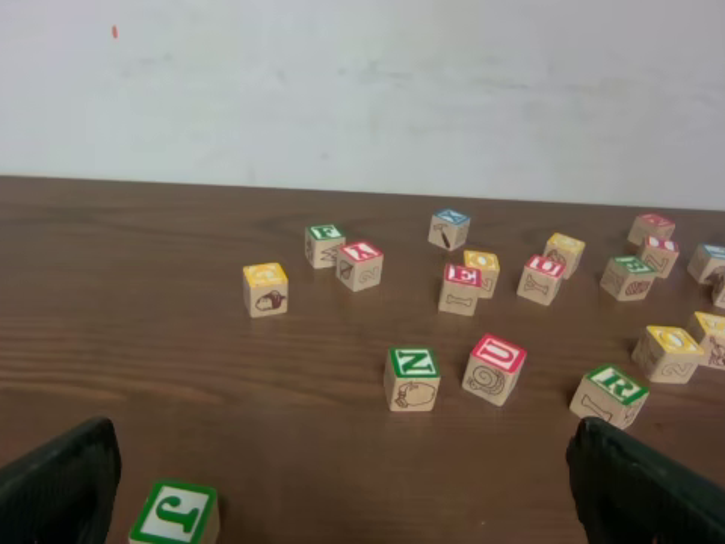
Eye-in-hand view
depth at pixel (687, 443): 32.2 cm
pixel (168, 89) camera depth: 53.8 cm
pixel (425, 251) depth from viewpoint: 50.5 cm
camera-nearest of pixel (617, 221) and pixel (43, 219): pixel (43, 219)
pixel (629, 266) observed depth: 45.1 cm
